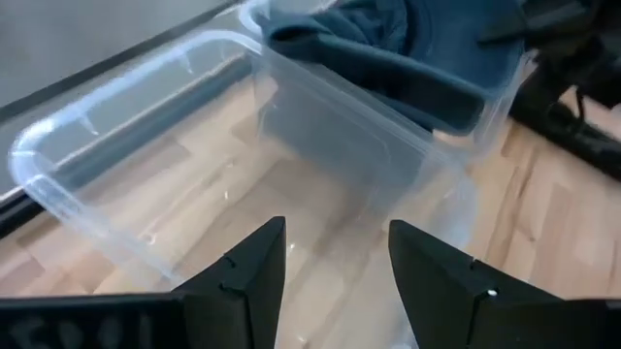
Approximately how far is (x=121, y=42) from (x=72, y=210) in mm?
1743

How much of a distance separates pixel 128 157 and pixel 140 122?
44 mm

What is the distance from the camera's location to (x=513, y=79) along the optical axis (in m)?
0.268

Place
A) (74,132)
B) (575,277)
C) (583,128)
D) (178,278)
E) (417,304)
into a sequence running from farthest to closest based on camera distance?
(583,128)
(575,277)
(178,278)
(74,132)
(417,304)

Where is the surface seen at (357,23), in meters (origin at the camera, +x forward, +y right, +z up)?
(0.308, 0.044, 0.152)

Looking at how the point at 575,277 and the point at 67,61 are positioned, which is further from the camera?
the point at 67,61

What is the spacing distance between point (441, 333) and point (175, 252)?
29.0 cm

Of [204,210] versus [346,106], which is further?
[204,210]

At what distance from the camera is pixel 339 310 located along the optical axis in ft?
1.006

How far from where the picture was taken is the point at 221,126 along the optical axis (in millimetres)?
397

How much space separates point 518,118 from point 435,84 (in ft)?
1.194

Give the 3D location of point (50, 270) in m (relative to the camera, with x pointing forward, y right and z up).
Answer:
(0.279, -0.236, -0.084)

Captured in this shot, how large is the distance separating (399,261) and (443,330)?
0.085 ft

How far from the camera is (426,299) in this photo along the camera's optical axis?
0.260 feet

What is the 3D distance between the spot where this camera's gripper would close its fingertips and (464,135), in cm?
19.6

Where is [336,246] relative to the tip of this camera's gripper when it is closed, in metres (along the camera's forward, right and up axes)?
(0.231, 0.015, -0.056)

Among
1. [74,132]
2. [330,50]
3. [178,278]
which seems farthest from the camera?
[178,278]

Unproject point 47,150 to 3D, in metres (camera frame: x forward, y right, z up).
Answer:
(0.191, -0.163, 0.017)

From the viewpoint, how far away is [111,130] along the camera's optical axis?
0.224 m

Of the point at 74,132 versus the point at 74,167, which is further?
the point at 74,167

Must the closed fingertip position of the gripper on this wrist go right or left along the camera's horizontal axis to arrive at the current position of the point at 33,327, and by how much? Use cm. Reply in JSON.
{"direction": "left", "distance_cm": 4.2}

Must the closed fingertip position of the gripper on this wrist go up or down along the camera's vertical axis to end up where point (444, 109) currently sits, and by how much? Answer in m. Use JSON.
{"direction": "up", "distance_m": 0.074}

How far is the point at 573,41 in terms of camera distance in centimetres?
25.4

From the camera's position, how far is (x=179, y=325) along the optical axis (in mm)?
36

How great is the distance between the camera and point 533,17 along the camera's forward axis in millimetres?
250

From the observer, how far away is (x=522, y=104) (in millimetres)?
491
